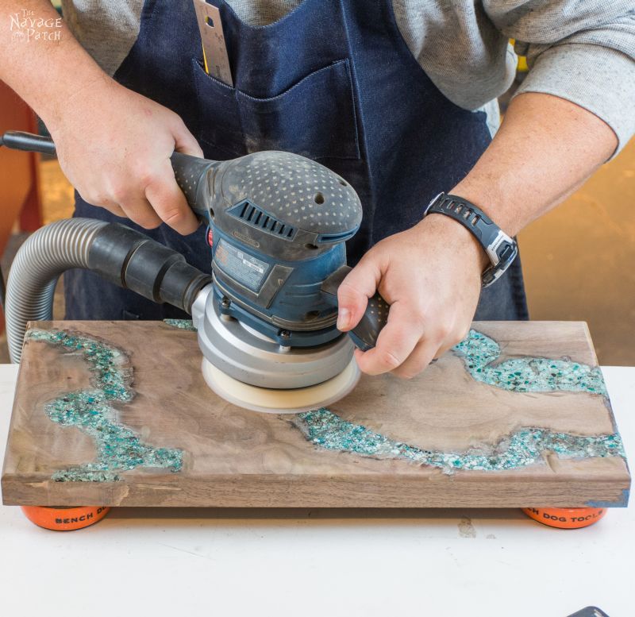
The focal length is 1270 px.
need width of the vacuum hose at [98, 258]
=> Approx. 5.3 cm
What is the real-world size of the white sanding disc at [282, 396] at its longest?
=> Approx. 13.1 cm
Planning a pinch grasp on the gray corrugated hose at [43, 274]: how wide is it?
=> Approx. 4.9 cm
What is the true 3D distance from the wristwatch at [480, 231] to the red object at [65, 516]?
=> Approx. 44.3 cm
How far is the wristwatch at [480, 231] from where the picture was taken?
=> Approx. 113.1 cm
